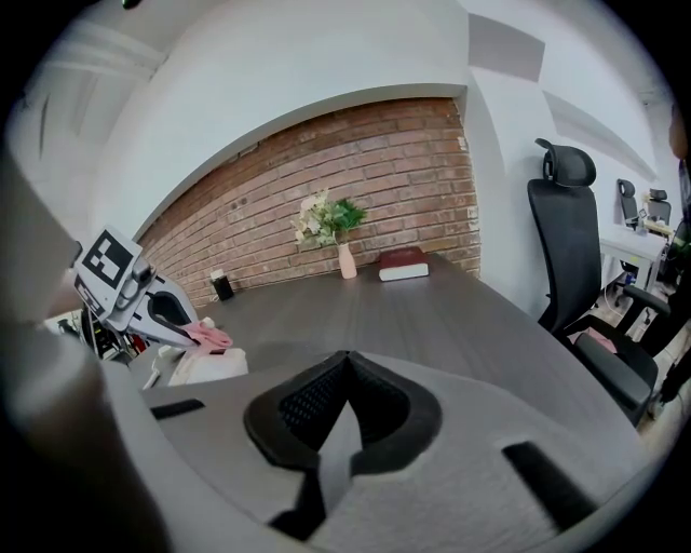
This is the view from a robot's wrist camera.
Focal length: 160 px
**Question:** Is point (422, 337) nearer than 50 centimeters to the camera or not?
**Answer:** yes

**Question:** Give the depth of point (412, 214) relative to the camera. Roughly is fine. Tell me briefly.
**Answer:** About 63 centimeters from the camera.

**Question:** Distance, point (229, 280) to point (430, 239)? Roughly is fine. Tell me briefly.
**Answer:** roughly 109 centimeters

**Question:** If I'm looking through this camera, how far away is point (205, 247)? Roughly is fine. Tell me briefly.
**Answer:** It's roughly 80 centimeters from the lens.

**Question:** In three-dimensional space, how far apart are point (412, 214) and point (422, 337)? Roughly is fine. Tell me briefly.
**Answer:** Best guess: 53 centimeters.

